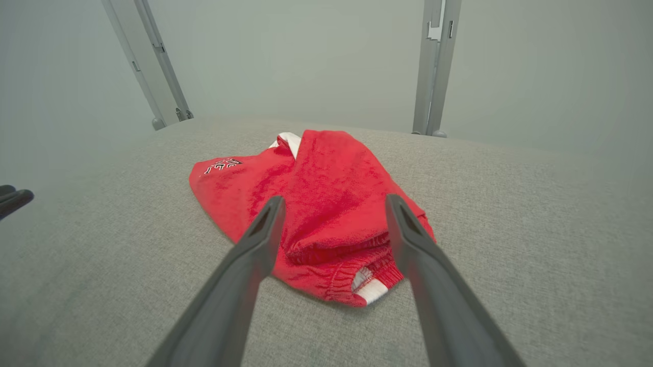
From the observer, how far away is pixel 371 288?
180 mm

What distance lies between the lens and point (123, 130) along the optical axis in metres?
0.929

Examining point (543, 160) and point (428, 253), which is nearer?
point (428, 253)

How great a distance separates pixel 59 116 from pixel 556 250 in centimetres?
120.2

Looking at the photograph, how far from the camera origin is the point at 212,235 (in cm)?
25.4

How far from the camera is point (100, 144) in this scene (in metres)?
0.869

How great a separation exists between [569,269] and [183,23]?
1154mm

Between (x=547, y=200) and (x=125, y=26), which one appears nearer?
(x=547, y=200)

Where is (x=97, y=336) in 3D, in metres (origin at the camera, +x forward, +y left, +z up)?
(0.193, 0.185, -0.126)

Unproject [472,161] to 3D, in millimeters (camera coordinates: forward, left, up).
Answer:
(323, -189, 27)

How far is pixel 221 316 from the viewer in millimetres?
60

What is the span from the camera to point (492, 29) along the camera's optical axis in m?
0.528

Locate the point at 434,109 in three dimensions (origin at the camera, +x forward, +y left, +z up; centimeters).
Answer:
(67.5, -29.1, 19.5)

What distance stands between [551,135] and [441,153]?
447 mm

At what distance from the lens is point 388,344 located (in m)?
0.160

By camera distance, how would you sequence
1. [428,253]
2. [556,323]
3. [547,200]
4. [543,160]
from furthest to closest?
[543,160], [547,200], [556,323], [428,253]

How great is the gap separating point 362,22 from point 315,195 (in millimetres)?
604

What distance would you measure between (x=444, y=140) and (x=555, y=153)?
0.145 m

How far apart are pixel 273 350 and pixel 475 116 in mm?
689

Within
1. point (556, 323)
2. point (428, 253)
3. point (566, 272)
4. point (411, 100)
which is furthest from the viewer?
point (411, 100)

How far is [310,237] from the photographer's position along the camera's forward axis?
183mm

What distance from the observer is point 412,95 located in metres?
0.667

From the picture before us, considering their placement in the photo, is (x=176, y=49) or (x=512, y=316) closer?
(x=512, y=316)
